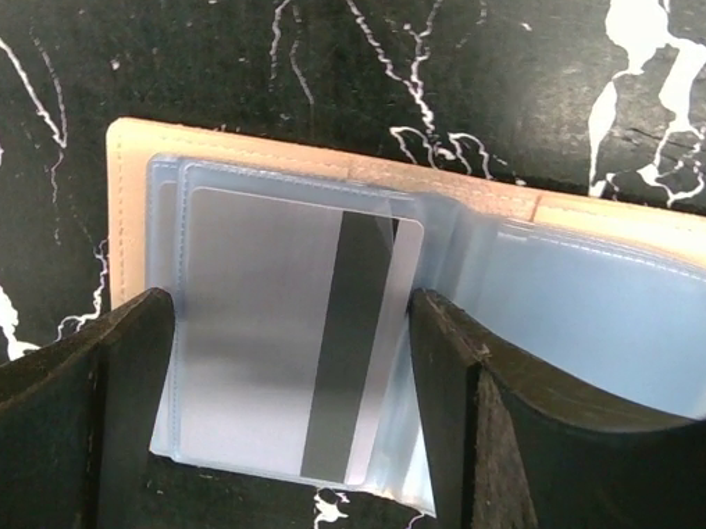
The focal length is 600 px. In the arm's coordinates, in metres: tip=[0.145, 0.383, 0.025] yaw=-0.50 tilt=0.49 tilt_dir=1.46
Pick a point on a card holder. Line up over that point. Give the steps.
Card holder: pixel (291, 257)
Spot straight below the gripper: (288, 301)
Error right in the picture ≈ 0.001 m
Error up in the picture ≈ 0.013 m
Picture right, in the arm's axes = (cos(yaw), sin(yaw)) = (cos(-0.50), sin(-0.50)) = (0.878, -0.479)
Picture up, in the arm's axes = (-sin(yaw), cos(yaw)) = (0.479, 0.878)
Move = error right × picture right + error up × picture up = 0.001 × (0.878, -0.479) + 0.013 × (0.479, 0.878) = (0.007, 0.011) m
Target = tip + move = (0.145, 0.383) + (0.007, 0.011) = (0.152, 0.394) m
Distance to move = √(0.007² + 0.011²) = 0.013 m
Already lined up (within 0.02 m)? 0.013 < 0.02, so yes
